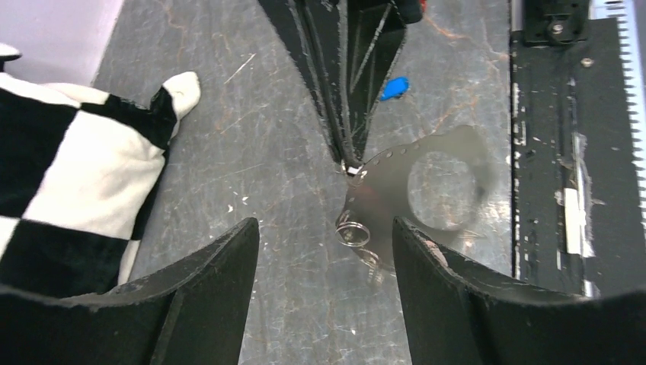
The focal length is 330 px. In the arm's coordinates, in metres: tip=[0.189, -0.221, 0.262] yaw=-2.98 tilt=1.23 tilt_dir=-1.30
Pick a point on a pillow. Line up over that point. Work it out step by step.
Pillow: pixel (84, 140)
Where the gripper would land: (392, 267)
Offset right in the image ≈ -0.339 m
Offset up in the image ≈ 0.150 m
Image right, in the arm's axes = (cos(yaw), sin(yaw)) = (cos(-2.98), sin(-2.98)) = (-0.987, -0.161)
Image up, in the arm's axes = (-sin(yaw), cos(yaw)) = (0.161, -0.987)
Move = offset right * image right + offset up * image up = -0.339 * (-0.987, -0.161) + 0.150 * (0.161, -0.987) = (0.359, -0.093) m
Target = tip + move = (0.189, -0.221) + (0.359, -0.093) = (0.548, -0.314) m
Distance to move = sqrt(0.359^2 + (-0.093)^2) = 0.371 m
Already lined up (within 0.02 m)? 0.371 >= 0.02, so no
